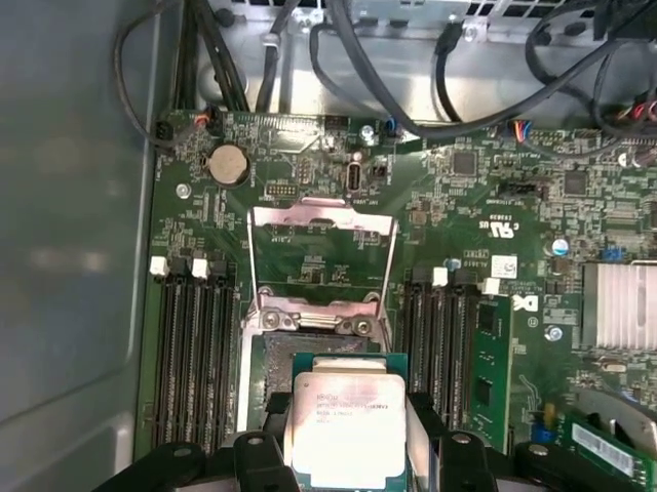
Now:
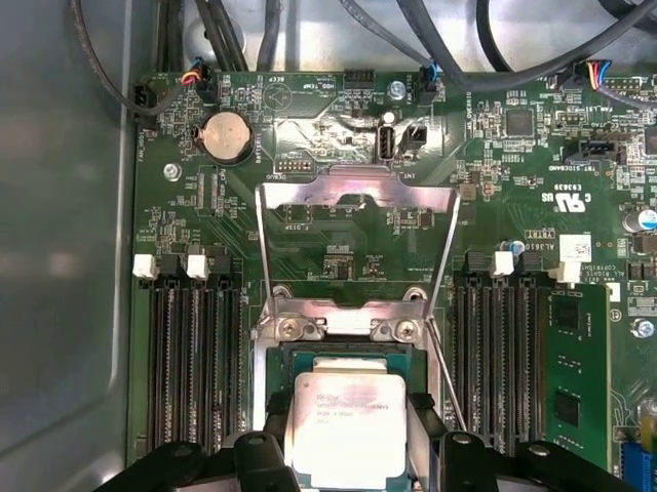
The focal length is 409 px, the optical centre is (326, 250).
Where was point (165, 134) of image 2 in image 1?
[179, 160]
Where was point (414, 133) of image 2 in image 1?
[377, 170]
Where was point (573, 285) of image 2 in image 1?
[492, 296]
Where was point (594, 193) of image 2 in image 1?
[521, 223]
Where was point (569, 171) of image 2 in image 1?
[502, 204]
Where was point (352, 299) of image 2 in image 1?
[322, 299]
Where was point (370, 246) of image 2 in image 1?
[338, 257]
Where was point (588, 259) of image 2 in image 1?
[514, 276]
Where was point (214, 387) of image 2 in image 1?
[209, 365]
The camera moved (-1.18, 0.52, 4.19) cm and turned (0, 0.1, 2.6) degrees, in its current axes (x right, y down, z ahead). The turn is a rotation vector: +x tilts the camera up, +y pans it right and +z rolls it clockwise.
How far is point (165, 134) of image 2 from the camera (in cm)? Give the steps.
In image 1: (179, 160)
Lens distortion: small
Corrected for the turn = (179, 160) rotated by (0, -0.1, -2.6) degrees = (174, 167)
Disparity in y = 167 - 134 = 33 px
Pixels from centre = 167 - 250 = -83 px
Depth = (focal length * move down - pixels from centre * move ahead) / disparity = (409 * 0.52 - (-83) * 4.19) / 33 = (212.68 - (-347.77)) / 33 = 560.45 / 33 = 17.0 cm
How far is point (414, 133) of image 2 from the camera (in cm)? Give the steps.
In image 1: (377, 170)
Lens distortion: small
Corrected for the turn = (377, 170) rotated by (0, -0.1, -2.6) degrees = (373, 168)
Disparity in x = 373 - 414 = -41 px
Pixels from centre = 373 - 326 = 47 px
Depth = (focal length * move right - pixels from centre * move ahead) / disparity = (409 * (-1.18) - 47 * 4.19) / (-41) = (-482.62 - 196.93) / (-41) = -679.55 / (-41) = 16.6 cm
